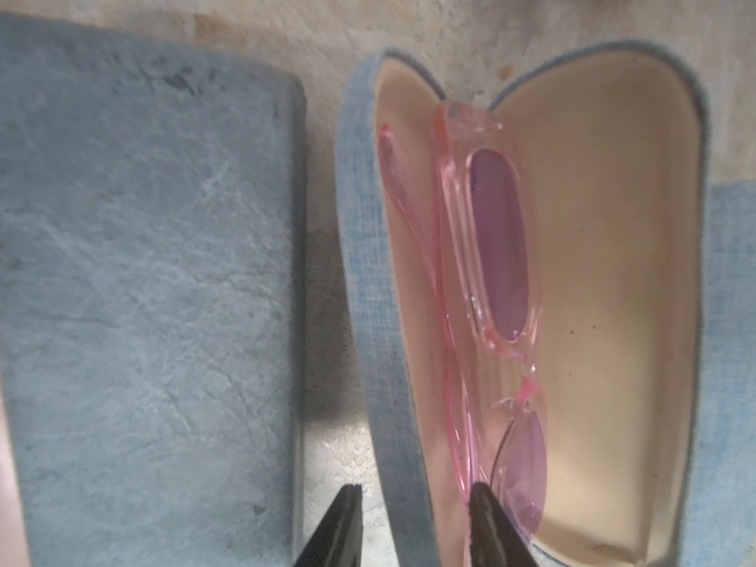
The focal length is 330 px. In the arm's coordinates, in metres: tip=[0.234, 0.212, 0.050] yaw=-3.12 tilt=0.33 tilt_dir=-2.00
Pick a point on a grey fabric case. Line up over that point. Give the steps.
Grey fabric case: at (133, 143)
Going straight down, the gripper lands at: (418, 491)
Offset right in the image ≈ -0.067 m
Offset up in the image ≈ 0.087 m
Image right, in the arm's axes = (cos(yaw), sin(yaw)) = (cos(-3.12), sin(-3.12)) = (-1.000, -0.022)
Image up, in the arm's axes = (-sin(yaw), cos(yaw)) = (0.022, -1.000)
Move = offset right * image right + offset up * image up = -0.067 * (-1.000, -0.022) + 0.087 * (0.022, -1.000) = (0.069, -0.086) m
Target = tip + move = (0.234, 0.212) + (0.069, -0.086) = (0.303, 0.126) m
Distance to move = sqrt(0.069^2 + (-0.086)^2) = 0.110 m
Lined up already (within 0.02 m)? 0.110 >= 0.02, so no
